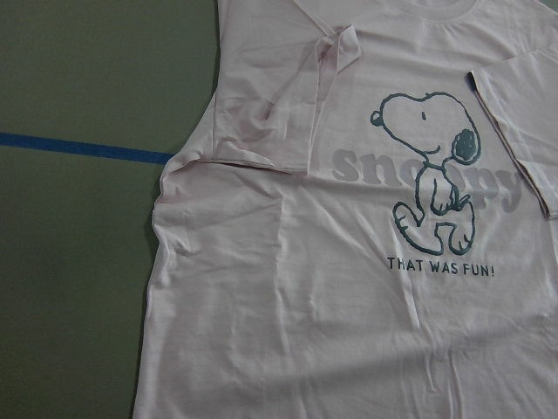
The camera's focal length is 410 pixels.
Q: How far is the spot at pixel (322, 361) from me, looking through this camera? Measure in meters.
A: It's roughly 0.315 m from the lens.
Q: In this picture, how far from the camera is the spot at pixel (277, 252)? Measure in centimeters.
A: Its depth is about 32.9 cm.
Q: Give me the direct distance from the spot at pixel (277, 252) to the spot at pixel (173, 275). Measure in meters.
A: That's roughly 0.083 m.
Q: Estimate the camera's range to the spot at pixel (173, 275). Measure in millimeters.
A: Depth: 305 mm.
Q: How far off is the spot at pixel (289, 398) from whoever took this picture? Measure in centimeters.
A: That's 30.3 cm.
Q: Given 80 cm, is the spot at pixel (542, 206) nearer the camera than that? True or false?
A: true
